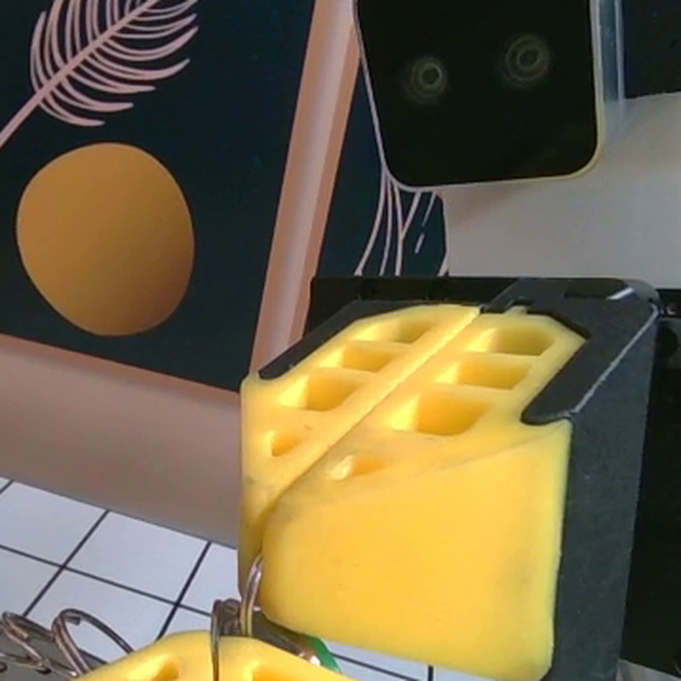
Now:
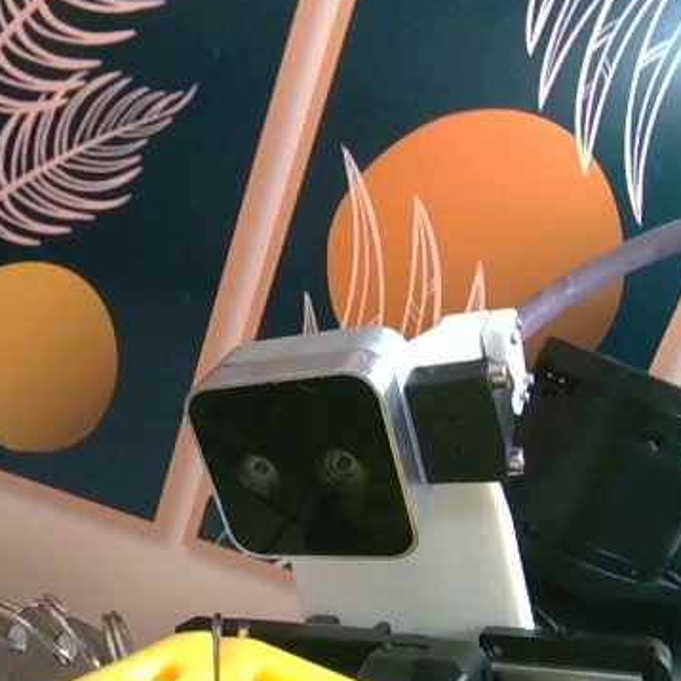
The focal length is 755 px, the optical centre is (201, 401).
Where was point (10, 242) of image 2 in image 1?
[74, 125]
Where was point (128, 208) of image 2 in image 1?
[187, 73]
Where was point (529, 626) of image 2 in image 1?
moved
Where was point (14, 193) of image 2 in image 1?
[71, 72]
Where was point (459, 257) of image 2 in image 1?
hidden
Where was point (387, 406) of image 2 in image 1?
moved
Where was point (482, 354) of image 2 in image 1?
moved
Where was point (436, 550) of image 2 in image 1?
moved
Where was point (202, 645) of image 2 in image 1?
on the gripper
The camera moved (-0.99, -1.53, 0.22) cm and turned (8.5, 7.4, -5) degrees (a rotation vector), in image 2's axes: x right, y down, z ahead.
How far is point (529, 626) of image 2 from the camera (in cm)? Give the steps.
Same point in image 1: it moved, so can't triangulate
Estimated depth ~ 16.7 cm
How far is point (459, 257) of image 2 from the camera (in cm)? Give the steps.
Same point in image 1: hidden, so can't triangulate
Estimated depth ~ 60.2 cm
